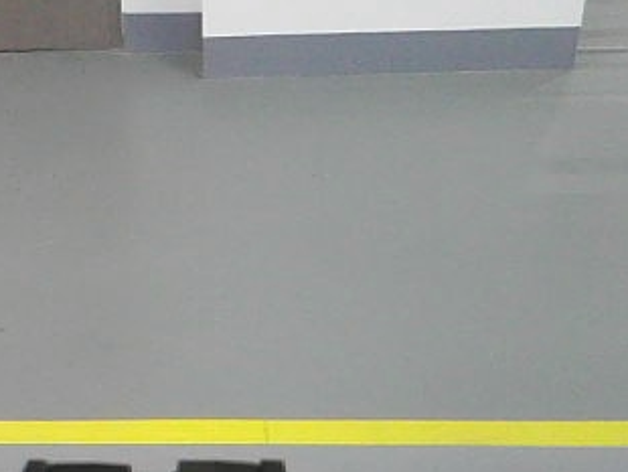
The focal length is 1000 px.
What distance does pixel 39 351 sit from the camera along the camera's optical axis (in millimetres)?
1573

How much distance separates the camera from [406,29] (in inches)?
102.43

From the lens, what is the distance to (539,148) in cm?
226.6

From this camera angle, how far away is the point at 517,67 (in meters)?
2.67

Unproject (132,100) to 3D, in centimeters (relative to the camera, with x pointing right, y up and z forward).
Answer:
(-45.0, 34.1, 248.4)

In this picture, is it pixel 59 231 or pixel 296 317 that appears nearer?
pixel 296 317

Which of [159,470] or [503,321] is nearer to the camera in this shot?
[159,470]

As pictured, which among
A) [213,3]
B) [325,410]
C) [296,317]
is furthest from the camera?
[213,3]

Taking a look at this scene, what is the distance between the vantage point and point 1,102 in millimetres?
2466

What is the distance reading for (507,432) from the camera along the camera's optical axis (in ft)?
4.78

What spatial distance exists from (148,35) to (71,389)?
150.8 cm

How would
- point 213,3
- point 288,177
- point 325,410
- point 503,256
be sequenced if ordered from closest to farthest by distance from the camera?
point 325,410 → point 503,256 → point 288,177 → point 213,3

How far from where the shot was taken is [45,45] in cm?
277.5

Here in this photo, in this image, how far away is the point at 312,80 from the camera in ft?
8.53

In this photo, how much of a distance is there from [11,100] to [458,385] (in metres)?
1.46

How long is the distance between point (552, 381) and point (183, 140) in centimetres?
106.2

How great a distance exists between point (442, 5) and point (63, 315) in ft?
4.49

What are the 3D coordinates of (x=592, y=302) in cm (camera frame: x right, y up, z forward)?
(45.3, -11.2, 175.0)

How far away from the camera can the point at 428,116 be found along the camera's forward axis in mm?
2414

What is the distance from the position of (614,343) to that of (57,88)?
153.7 centimetres

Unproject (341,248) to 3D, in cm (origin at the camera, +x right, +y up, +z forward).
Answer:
(5.0, -2.3, 188.1)

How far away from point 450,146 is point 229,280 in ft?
2.35

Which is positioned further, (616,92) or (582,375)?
(616,92)
